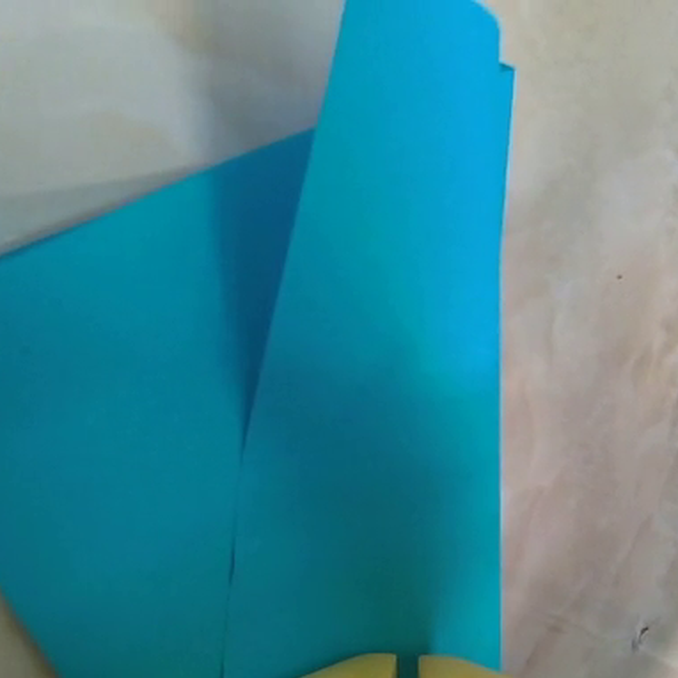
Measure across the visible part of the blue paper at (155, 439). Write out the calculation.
Physical size ≈ 4.0 cm
Endpoints: (69, 231), (225, 608)
Size in pixels = √((225 − 69)² + (608 − 231)²) = 408 px
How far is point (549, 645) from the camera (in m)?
0.132
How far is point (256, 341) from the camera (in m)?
0.071
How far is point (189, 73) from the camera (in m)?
0.062
